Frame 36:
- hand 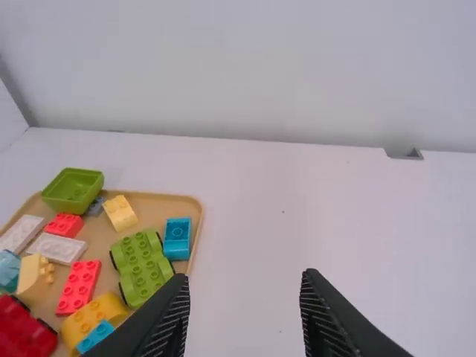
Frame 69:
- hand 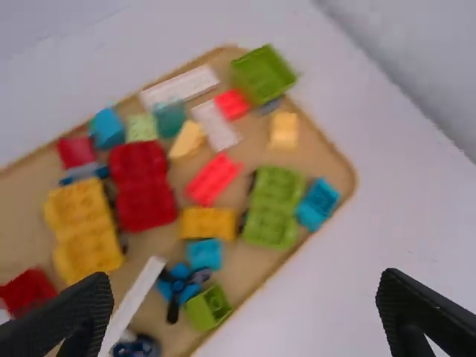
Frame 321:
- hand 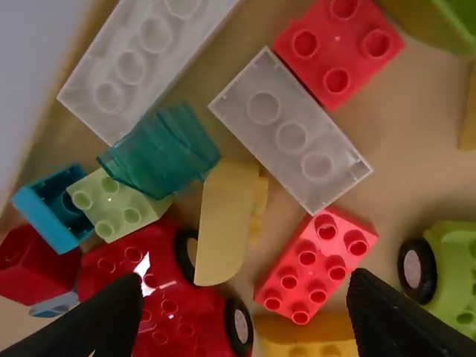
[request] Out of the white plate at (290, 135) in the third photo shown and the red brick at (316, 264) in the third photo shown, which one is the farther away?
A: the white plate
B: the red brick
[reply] B
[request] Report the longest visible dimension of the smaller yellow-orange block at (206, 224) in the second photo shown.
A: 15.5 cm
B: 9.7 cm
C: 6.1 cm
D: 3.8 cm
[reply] C
